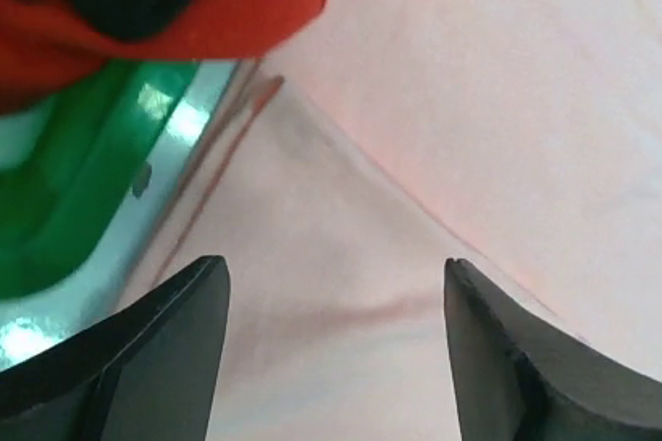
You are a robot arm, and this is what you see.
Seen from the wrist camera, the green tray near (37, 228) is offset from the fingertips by 5.8 cm left.
